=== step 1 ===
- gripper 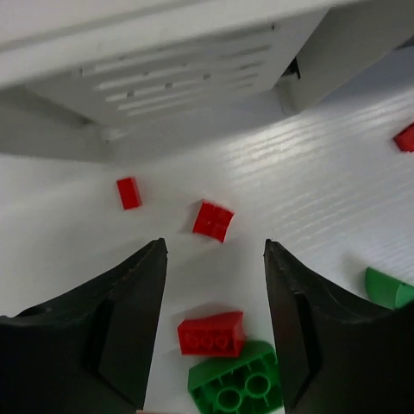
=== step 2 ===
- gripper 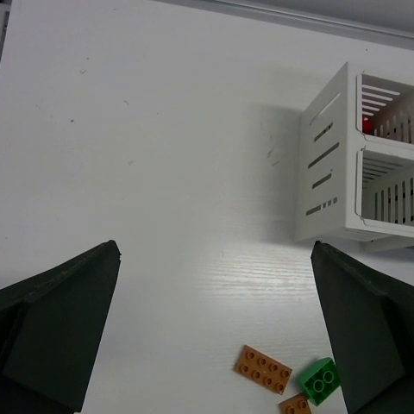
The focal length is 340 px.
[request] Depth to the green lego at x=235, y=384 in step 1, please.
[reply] The depth is 16.9cm.
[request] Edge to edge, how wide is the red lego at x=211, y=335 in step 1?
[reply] 2.0cm
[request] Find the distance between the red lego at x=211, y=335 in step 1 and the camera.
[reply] I'd say 17.4cm.
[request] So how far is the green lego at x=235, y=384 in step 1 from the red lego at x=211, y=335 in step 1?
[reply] About 2.7cm apart.
